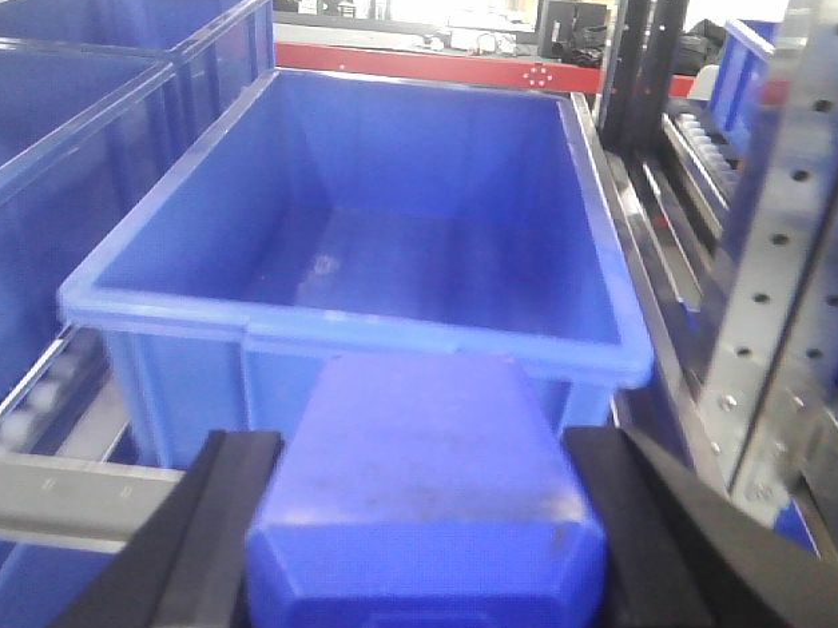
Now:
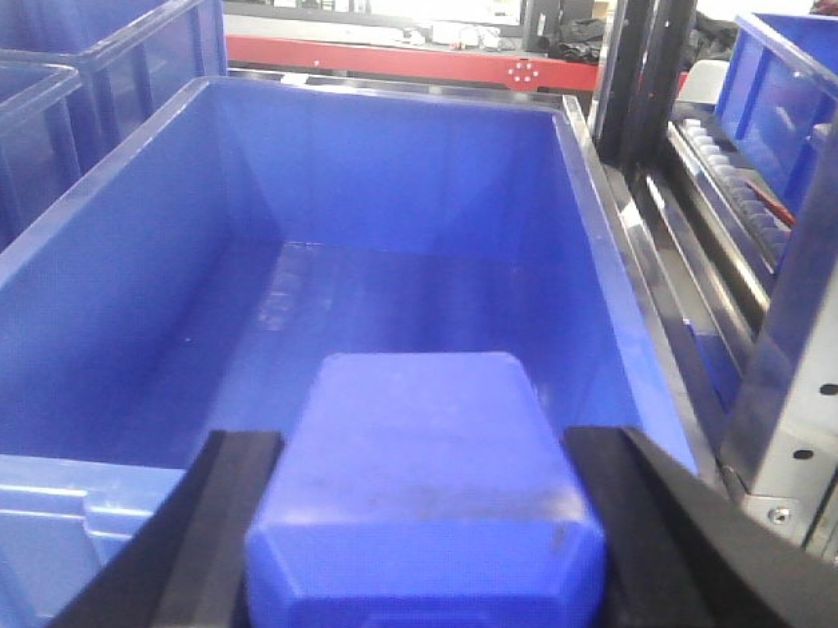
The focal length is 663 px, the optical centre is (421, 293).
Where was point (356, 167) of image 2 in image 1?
[394, 146]
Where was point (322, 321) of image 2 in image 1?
[367, 268]
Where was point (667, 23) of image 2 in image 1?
[662, 28]
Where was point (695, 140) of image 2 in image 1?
[689, 132]
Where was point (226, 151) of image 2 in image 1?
[288, 131]
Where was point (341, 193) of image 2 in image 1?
[381, 167]
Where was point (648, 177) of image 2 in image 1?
[645, 163]
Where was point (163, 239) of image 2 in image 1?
[245, 196]
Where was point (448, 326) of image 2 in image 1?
[470, 274]
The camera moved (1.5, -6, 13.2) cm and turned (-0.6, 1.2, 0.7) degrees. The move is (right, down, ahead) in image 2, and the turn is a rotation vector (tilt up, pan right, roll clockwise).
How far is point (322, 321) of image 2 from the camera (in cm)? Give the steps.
Match in image 1: (367, 268)
Lens distortion: small
Without the rotation = (367, 268) rotated by (0.6, -1.2, -0.7) degrees = (353, 262)
Parallax in y = 262 − 321 = -59 px
Pixels from centre = 262 − 293 = -31 px
Depth = (focal length × move down − pixels from centre × move ahead) / parallax = (663 × (-6) − (-31) × 13.2) / (-59) = (-3978 − (-409.2)) / (-59) = -3568.8 / (-59) = 60.5 cm
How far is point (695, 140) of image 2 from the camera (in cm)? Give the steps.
Match in image 1: (689, 132)
Lens distortion: small
Without the rotation = (689, 132) rotated by (0.6, -1.2, -0.7) degrees = (672, 123)
Parallax in x = 672 − 695 = -23 px
Pixels from centre = 672 − 421 = 251 px
Depth = (focal length × move right − pixels from centre × move ahead) / parallax = (663 × 1.5 − 251 × 13.2) / (-23) = (994.5 − 3313.2) / (-23) = -2318.7 / (-23) = 100.8 cm
